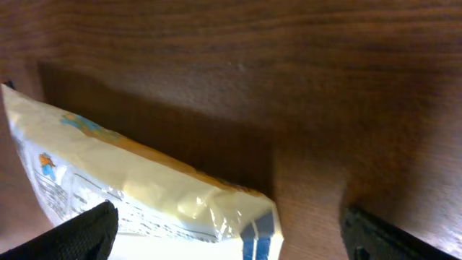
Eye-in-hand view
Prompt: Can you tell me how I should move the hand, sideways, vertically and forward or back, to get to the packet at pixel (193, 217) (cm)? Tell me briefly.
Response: 1.5 centimeters left, 0.5 centimeters down and 0.3 centimeters forward, gripper frame.

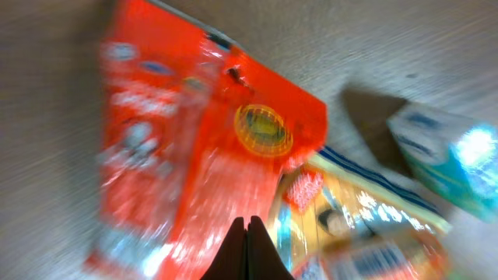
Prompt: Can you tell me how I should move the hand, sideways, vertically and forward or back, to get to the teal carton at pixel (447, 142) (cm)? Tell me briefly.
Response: 11.8 centimeters right, 0.5 centimeters up and 6.3 centimeters forward, gripper frame.

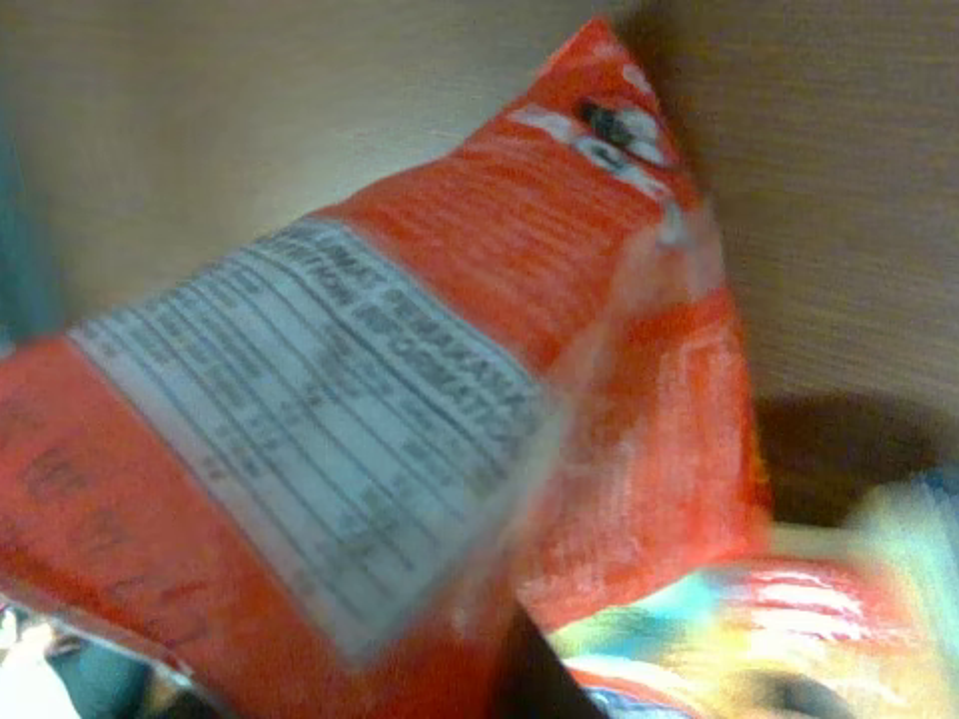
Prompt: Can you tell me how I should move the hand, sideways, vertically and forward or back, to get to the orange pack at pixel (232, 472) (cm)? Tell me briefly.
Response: 1.8 centimeters left, 2.9 centimeters up and 1.0 centimeters back, gripper frame.

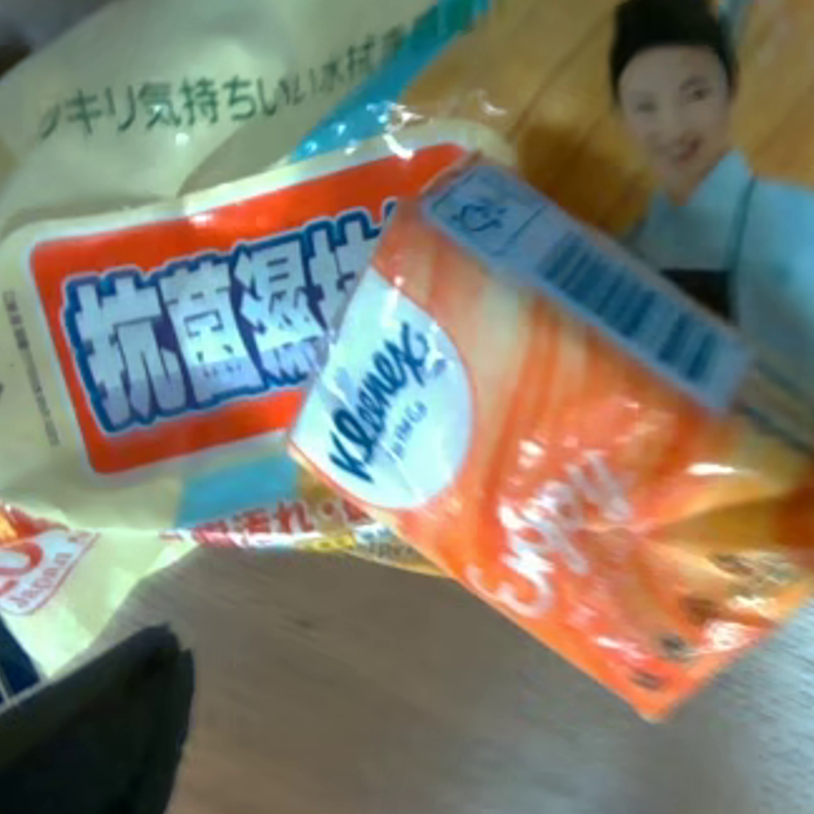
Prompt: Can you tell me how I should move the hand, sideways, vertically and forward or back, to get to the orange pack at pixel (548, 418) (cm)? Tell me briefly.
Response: 0.5 centimeters right, 2.2 centimeters up and 2.1 centimeters forward, gripper frame.

